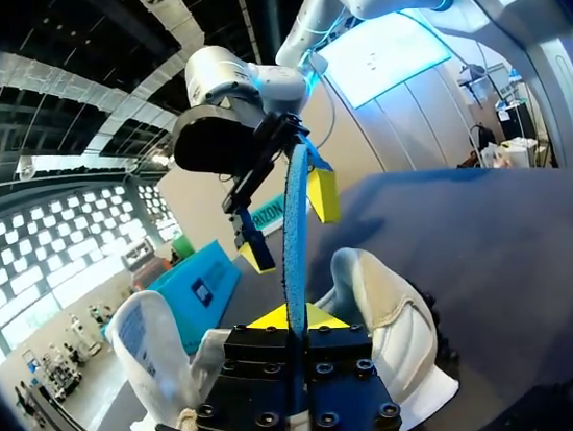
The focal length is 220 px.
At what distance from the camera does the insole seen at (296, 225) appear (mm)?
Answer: 92 mm, roughly.
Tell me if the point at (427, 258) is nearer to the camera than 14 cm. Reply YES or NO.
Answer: NO
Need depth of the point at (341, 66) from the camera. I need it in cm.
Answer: Estimated at 154.9 cm.
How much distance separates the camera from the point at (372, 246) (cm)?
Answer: It's about 35.4 cm away.
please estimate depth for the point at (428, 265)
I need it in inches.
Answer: Depth: 8.6 in.
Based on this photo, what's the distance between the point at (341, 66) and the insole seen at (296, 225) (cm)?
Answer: About 200.3 cm apart.
